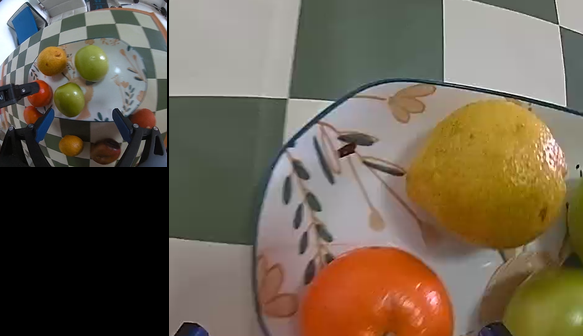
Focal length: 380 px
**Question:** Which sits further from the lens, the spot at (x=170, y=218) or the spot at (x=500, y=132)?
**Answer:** the spot at (x=170, y=218)

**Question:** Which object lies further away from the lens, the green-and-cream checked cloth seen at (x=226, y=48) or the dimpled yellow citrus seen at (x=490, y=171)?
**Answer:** the green-and-cream checked cloth

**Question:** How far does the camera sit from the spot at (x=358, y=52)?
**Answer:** ~19.0cm

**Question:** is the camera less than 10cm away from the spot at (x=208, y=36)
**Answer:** nope

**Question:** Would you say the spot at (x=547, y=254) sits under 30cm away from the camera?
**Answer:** yep

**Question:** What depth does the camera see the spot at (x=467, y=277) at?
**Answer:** ~17.6cm

